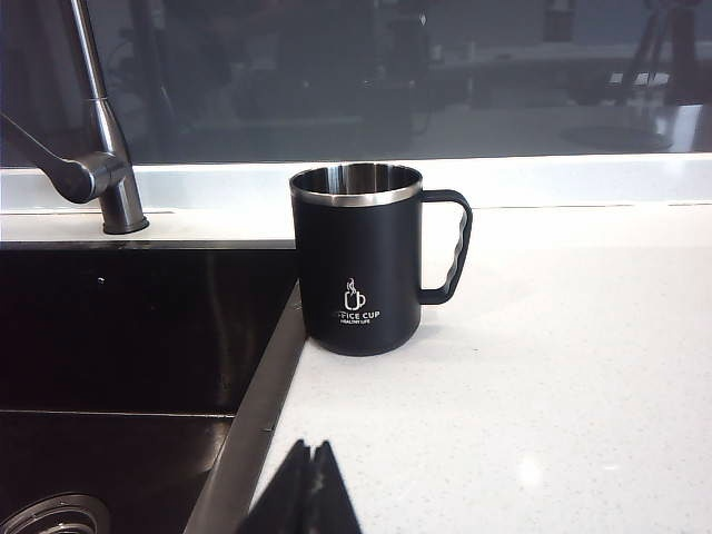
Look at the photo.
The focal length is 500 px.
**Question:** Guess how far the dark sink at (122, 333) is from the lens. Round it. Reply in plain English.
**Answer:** That's 0.54 m.

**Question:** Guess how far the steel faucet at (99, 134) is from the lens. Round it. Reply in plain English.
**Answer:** That's 0.53 m.

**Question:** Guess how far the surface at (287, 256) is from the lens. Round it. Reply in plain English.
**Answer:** That's 0.49 m.

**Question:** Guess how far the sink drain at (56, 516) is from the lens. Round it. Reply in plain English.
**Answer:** That's 0.46 m.

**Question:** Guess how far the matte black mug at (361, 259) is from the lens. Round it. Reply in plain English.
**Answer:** That's 0.30 m.

